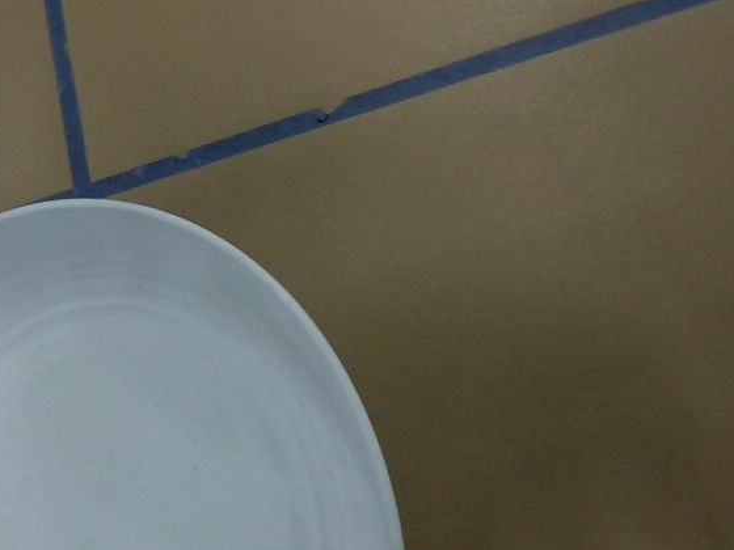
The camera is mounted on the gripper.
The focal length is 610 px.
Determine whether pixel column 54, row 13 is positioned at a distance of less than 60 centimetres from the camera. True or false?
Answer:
true
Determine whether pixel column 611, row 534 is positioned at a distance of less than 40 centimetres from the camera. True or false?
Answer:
true
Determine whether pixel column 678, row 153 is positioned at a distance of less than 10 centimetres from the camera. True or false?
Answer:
false
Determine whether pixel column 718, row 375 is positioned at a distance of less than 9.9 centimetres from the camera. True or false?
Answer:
false
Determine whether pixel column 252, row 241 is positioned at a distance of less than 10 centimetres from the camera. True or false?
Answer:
false
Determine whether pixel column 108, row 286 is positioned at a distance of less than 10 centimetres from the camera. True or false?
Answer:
false
